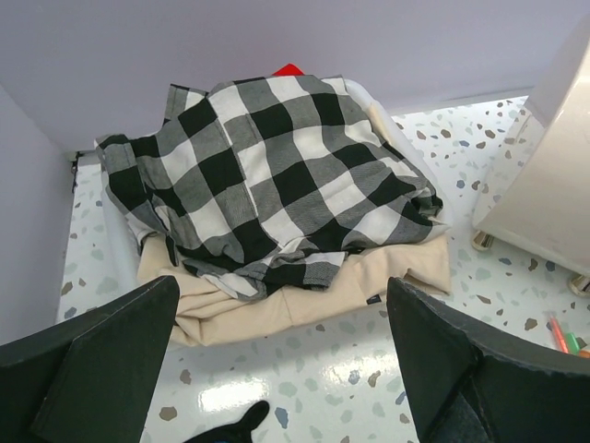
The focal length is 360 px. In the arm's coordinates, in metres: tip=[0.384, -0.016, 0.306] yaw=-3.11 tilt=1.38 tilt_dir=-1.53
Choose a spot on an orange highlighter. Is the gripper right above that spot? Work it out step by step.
Orange highlighter: pixel (558, 334)
Going straight down, the gripper lands at: (301, 381)
Gap right in the image ≈ 0.299 m
Gap up in the image ≈ 0.047 m
Image right, in the arm's axes = (cos(yaw), sin(yaw)) = (cos(-3.11), sin(-3.11)) = (-1.000, -0.032)
Image up, in the arm's axes = (-sin(yaw), cos(yaw)) = (0.032, -1.000)
Move = gap right * image right + gap up * image up = 0.299 * (-1.000, -0.032) + 0.047 * (0.032, -1.000) = (-0.297, -0.057) m
Goal = tip + move = (0.384, -0.016) + (-0.297, -0.057) = (0.087, -0.073) m
Distance to move = sqrt((-0.297)^2 + (-0.057)^2) = 0.302 m
Lined up (within 0.02 m)? 0.302 >= 0.02, so no
